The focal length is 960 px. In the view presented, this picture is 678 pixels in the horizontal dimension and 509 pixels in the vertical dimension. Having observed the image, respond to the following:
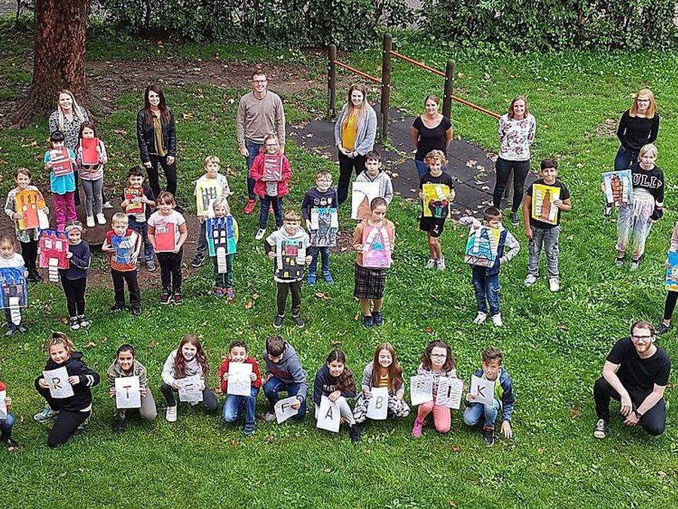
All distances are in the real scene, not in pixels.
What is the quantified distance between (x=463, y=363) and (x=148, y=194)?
4.15m

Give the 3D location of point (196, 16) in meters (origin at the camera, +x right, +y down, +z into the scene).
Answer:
(-2.73, -4.53, 18.18)

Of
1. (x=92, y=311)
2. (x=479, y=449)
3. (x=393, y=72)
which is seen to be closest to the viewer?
(x=479, y=449)

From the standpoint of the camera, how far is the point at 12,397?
29.2ft

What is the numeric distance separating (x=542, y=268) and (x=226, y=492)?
4.98 meters

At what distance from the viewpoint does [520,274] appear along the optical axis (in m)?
10.9

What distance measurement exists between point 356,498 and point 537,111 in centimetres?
948

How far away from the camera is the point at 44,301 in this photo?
1046 centimetres

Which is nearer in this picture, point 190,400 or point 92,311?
point 190,400

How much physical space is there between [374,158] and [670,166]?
5.10 metres

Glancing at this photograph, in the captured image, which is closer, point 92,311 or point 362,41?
point 92,311

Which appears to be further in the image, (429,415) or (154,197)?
(154,197)

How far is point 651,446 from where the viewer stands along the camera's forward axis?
838 centimetres

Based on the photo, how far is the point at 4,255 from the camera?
9.57 meters

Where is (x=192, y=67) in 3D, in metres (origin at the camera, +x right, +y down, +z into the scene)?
(-2.66, -3.39, 17.27)

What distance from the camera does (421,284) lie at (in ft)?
35.5

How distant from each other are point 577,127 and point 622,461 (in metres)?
7.85

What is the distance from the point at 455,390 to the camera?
846cm

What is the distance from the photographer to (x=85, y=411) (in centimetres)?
842

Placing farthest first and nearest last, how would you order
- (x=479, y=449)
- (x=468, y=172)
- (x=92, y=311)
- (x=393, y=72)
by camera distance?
(x=393, y=72), (x=468, y=172), (x=92, y=311), (x=479, y=449)

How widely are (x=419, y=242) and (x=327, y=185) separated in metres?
1.74

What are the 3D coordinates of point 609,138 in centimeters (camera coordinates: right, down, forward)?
(411, -176, 1463)

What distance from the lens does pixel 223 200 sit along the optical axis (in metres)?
10.4
